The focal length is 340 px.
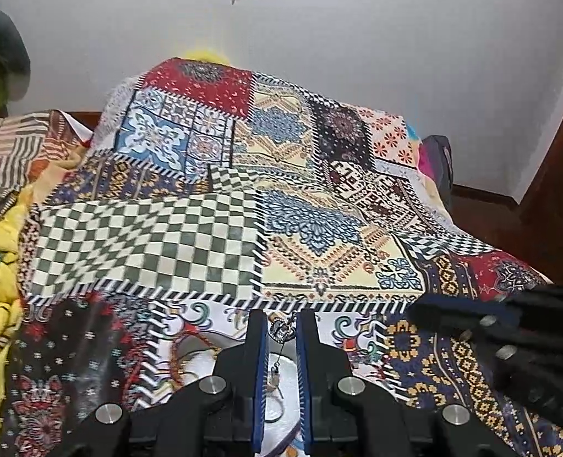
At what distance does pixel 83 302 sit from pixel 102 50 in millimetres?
1388

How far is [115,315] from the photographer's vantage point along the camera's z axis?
0.243 metres

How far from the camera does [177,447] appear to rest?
0.182ft

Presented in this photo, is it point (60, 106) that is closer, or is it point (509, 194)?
point (60, 106)

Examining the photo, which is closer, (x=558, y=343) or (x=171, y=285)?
(x=558, y=343)

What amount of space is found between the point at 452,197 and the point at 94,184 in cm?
193.1

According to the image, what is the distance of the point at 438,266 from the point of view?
352 millimetres

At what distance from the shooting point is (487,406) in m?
0.245

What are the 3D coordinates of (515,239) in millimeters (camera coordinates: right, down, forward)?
(1445, 61, 1722)

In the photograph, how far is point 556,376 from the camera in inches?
2.87

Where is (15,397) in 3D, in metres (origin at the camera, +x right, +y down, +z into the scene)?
(-0.250, 0.156, 0.211)

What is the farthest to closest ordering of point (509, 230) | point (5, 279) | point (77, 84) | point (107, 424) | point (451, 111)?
point (509, 230) → point (451, 111) → point (77, 84) → point (5, 279) → point (107, 424)

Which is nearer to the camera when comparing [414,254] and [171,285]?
[171,285]

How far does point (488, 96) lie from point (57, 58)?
2.161m

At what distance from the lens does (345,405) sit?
0.235 feet

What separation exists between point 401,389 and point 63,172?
0.583m

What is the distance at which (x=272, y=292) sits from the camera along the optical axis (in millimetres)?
298

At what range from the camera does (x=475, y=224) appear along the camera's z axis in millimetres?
1702

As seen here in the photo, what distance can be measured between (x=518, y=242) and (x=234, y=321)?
2.075 meters

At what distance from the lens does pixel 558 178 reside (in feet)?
5.062

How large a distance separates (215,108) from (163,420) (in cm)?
65.8

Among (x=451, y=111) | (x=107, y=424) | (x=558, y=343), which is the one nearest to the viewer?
(x=107, y=424)

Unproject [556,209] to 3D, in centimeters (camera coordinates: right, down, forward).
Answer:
(167.4, -12.8, 155.2)
